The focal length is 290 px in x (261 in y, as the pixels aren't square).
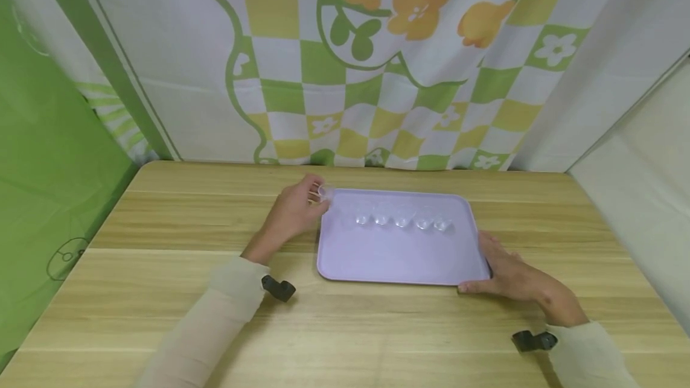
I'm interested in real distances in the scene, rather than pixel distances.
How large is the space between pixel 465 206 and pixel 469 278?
6.36 inches

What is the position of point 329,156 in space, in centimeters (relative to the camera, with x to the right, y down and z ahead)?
(-3.7, -10.0, 68.8)

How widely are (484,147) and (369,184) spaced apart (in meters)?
0.267

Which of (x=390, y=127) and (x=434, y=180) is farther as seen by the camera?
(x=434, y=180)

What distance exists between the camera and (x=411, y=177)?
66.8 centimetres

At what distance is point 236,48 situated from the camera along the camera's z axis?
1.449 feet

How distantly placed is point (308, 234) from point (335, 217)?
6.5 cm

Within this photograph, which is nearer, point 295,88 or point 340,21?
point 340,21

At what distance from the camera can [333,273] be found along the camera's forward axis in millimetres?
505

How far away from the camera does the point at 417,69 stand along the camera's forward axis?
1.504 ft

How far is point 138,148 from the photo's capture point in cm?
66.4

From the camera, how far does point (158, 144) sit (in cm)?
65.2

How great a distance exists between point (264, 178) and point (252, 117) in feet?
0.541

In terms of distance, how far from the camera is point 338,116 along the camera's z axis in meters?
0.551

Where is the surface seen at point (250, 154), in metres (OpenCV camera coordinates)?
(-0.208, -0.096, 0.644)

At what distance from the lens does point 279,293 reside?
43.5 cm

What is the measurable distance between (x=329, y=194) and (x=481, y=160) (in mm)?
375

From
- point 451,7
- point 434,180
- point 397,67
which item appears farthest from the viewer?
point 434,180

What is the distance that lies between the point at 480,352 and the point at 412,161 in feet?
1.325

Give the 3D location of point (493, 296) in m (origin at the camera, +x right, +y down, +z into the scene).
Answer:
(0.252, 0.193, 0.493)

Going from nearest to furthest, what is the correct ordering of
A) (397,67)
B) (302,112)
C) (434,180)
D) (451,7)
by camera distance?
1. (451,7)
2. (397,67)
3. (302,112)
4. (434,180)

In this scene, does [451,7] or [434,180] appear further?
[434,180]

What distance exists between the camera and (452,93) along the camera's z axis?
48.6 cm
